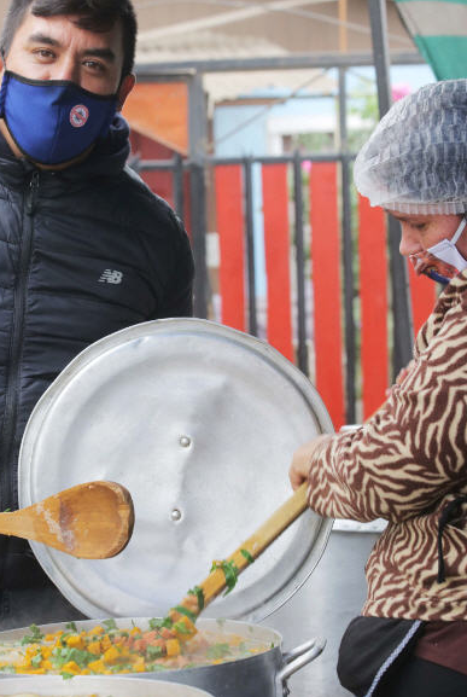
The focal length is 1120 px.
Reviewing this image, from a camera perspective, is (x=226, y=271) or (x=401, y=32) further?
(x=401, y=32)

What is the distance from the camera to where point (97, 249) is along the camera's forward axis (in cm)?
259

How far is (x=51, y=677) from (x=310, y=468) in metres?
0.56

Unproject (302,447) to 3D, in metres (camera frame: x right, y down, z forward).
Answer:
(0.12, 0.18, 2.01)

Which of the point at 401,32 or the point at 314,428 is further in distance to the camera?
the point at 401,32

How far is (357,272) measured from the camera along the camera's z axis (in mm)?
8112

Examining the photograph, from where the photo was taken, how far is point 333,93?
9.26m

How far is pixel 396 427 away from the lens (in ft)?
5.77

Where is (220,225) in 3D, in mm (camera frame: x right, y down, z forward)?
(-91, -839, 7668)

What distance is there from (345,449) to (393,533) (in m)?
0.16

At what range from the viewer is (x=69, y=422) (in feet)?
7.48

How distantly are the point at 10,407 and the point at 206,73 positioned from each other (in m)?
5.73

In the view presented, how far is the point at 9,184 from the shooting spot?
8.34 feet

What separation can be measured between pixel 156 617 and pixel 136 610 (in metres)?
0.13

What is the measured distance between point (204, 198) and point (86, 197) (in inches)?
189

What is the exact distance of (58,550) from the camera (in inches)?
87.1

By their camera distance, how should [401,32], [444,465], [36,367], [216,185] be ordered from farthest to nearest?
[401,32] > [216,185] > [36,367] > [444,465]

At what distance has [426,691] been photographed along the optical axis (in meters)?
1.80

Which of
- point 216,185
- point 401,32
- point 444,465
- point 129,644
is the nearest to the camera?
point 444,465

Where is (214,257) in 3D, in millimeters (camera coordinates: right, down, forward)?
(-136, -634, 7872)

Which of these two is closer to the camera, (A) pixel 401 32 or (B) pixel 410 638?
(B) pixel 410 638

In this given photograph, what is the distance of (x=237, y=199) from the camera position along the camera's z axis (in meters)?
7.59

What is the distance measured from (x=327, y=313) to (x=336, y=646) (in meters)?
4.63
